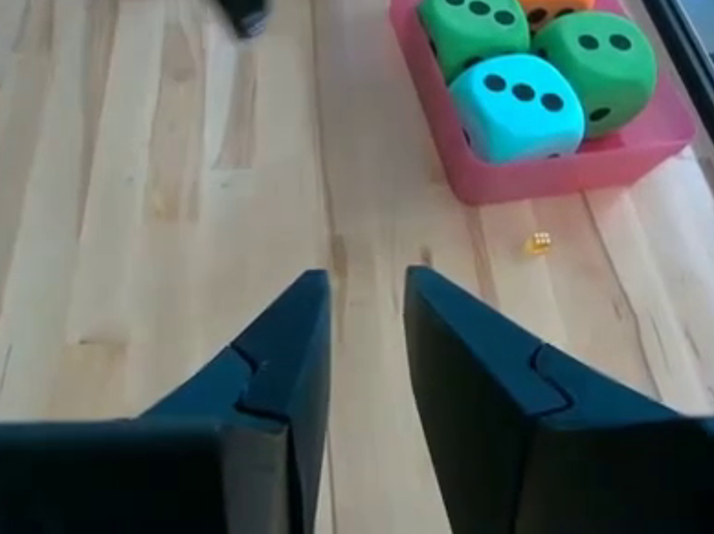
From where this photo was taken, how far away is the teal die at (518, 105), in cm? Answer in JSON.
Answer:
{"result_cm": 43.0}
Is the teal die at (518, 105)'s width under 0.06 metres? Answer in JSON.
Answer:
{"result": false}
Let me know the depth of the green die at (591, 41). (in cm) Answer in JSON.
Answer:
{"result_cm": 47.1}
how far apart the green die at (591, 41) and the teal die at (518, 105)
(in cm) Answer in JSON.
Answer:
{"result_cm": 10.1}
